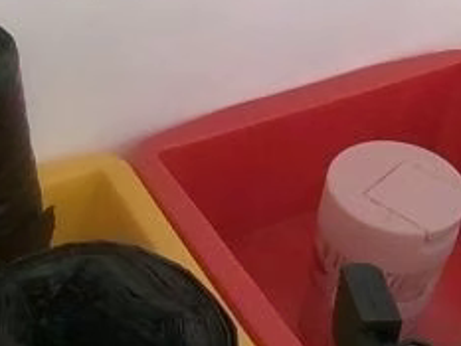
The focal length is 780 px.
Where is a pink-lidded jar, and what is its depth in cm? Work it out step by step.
Location: (392, 204)
Edges: (318, 237), (441, 266)
Size in pixels = √((441 − 318)² + (266 − 237)²) = 126 px
True size ≈ 4.6 cm
Depth = focal length × true size / size in pixels = 780 × 4.6 / 126 = 28.5 cm
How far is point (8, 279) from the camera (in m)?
0.154
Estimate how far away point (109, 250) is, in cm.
15.8
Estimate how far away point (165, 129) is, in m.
0.339
